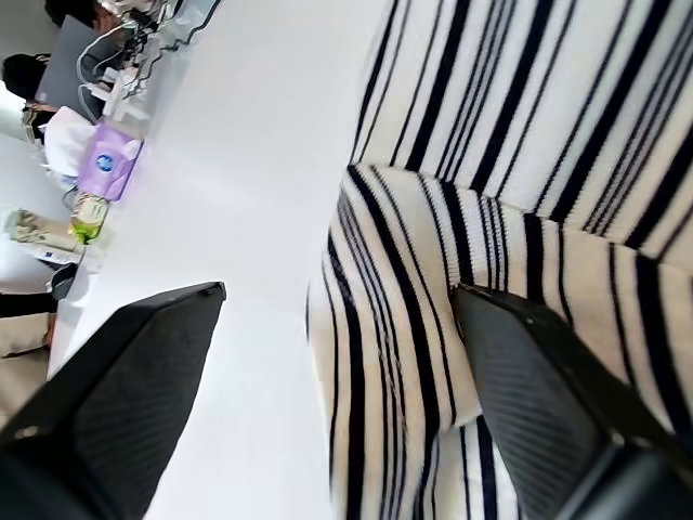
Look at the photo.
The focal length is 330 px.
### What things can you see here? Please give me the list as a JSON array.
["striped cloth", "white table", "black gripper jaws", "purple packet", "cables"]

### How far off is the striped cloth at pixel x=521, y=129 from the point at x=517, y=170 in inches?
Approximately 0.5 in.

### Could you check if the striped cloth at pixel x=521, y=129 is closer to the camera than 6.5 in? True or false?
true

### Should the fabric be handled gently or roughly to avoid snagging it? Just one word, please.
Gently

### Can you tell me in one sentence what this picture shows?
A gripper with two black jaws is at a striped cloth on a white table, with assorted items and cables cluttered along the far edge.

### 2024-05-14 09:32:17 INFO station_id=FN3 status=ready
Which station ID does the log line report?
The station ID is FN3.

